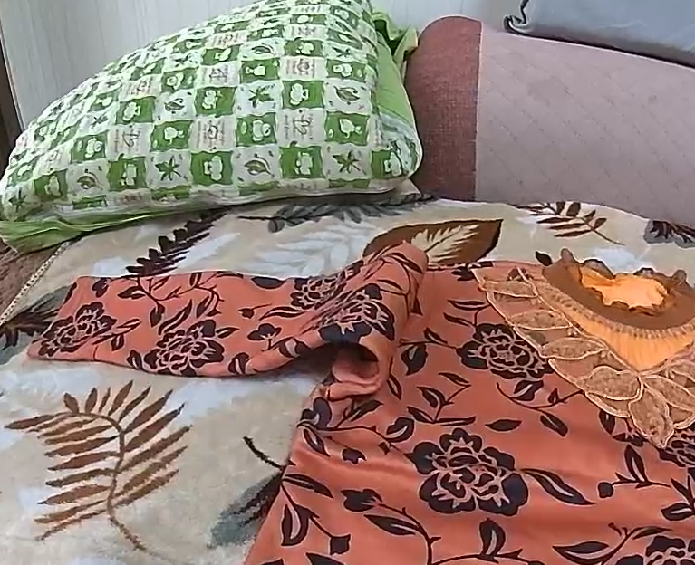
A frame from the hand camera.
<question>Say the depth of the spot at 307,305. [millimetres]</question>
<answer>478</answer>
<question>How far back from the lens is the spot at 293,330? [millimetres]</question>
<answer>441</answer>
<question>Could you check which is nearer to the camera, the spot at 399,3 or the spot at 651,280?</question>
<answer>spot at 651,280</answer>
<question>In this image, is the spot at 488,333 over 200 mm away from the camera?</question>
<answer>Yes</answer>
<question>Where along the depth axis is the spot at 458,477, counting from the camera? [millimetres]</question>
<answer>313</answer>
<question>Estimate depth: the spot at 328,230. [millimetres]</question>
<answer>593</answer>
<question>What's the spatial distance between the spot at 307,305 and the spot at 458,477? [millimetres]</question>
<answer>216</answer>
